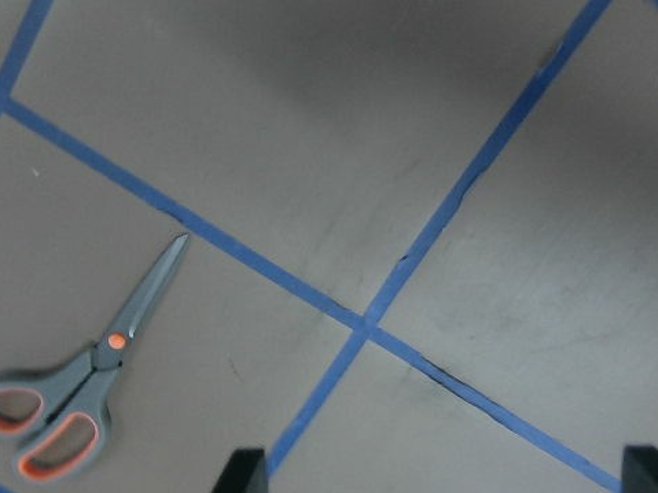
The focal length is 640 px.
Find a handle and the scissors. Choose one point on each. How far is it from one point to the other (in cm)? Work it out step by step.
Handle: at (74, 437), depth: about 40.1 cm
Scissors: at (55, 409), depth: about 39.0 cm
Gap in the image plane: about 2.1 cm
Depth gap = 40.1 - 39.0 = 1.1 cm
Straight-line distance = sqrt(gap in the image plane^2 + depth gap^2) = sqrt(2.1^2 + 1.1^2) = 2.4 cm
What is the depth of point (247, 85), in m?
0.341
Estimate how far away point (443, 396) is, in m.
0.390
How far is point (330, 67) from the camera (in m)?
0.337
